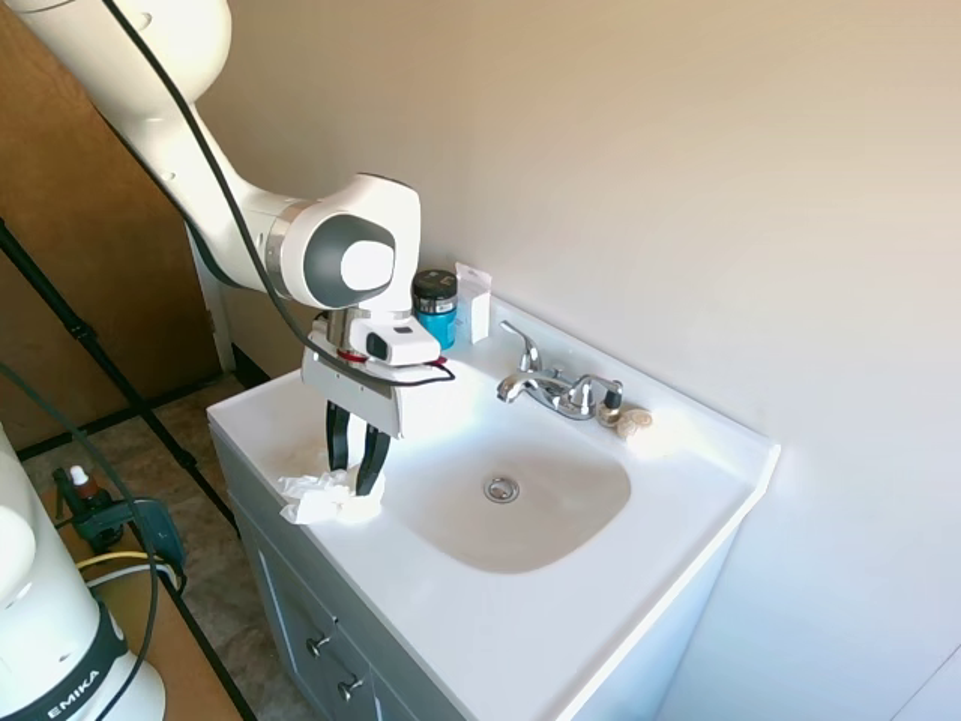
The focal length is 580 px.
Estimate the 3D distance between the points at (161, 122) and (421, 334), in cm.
29.5
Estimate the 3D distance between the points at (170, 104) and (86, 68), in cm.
4.5
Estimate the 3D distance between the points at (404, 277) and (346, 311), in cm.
6.9
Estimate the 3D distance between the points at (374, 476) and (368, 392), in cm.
10.4
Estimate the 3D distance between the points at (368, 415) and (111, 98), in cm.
36.2
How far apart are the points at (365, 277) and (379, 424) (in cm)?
16.7
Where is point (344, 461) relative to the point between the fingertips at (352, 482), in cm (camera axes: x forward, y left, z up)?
1.9, 1.3, 2.2
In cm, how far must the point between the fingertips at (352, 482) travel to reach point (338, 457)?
3.5
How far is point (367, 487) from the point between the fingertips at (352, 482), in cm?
4.1
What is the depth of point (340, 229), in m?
0.499
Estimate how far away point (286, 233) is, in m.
0.500
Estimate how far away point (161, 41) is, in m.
0.328
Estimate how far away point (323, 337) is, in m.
0.673
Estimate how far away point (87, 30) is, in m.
0.312
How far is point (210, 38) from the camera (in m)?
0.349
